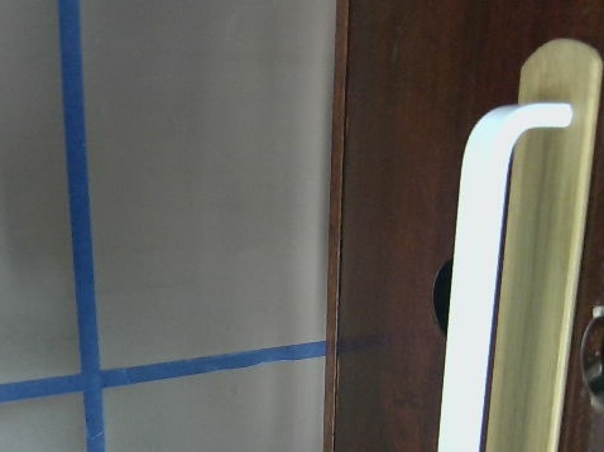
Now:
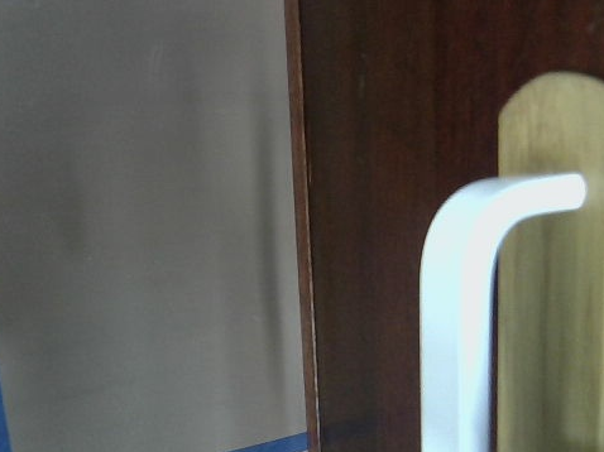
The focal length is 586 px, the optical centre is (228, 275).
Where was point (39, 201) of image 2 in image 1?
[135, 130]
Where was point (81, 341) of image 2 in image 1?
[157, 245]
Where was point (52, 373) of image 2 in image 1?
[133, 268]
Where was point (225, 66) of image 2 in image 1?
[285, 35]
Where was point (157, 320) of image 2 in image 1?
[215, 235]
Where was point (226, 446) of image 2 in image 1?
[260, 345]
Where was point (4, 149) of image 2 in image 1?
[113, 87]
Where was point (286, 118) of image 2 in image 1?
[330, 81]
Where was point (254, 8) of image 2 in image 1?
out of view
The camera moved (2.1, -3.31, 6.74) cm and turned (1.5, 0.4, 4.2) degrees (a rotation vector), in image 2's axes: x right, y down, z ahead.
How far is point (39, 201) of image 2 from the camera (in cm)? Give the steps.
Match in image 1: (135, 130)
Lens distortion: small
Without the rotation = (135, 130) rotated by (-1.5, -0.4, -4.2) degrees = (122, 153)
Parallax in x = 122 - 39 = 83 px
Pixels from centre = 122 - 228 = -106 px
Depth = (focal length × move right - pixels from centre × move ahead) / parallax = (586 × 2.1 - (-106) × 6.74) / 83 = (1230.6 - (-714.44)) / 83 = 1945.04 / 83 = 23.4 cm
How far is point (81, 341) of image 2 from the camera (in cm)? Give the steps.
Match in image 1: (157, 245)
Lens distortion: small
Without the rotation = (157, 245) rotated by (-1.5, -0.4, -4.2) degrees = (151, 266)
Parallax in y = 266 - 341 = -75 px
Pixels from centre = 266 - 275 = -9 px
Depth = (focal length × move down - pixels from centre × move ahead) / parallax = (586 × (-3.31) - (-9) × 6.74) / (-75) = (-1939.66 - (-60.66)) / (-75) = -1879 / (-75) = 25.1 cm
